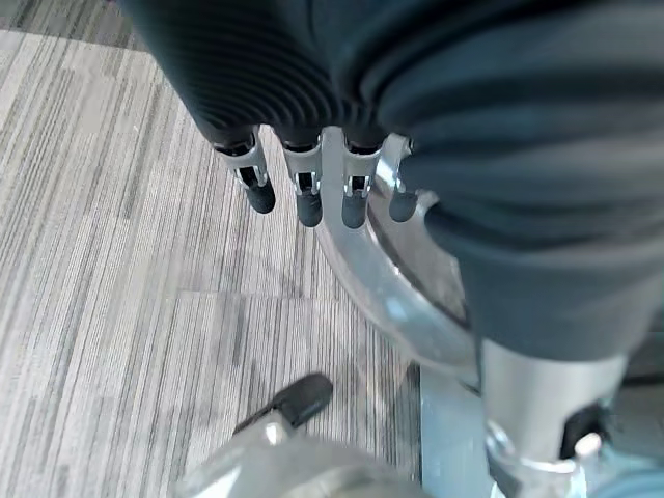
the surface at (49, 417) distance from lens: 0.480 m.
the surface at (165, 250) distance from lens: 0.589 m.
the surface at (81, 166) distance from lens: 0.603 m.
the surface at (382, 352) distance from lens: 0.625 m.
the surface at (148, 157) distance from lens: 0.636 m.
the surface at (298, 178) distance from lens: 0.149 m.
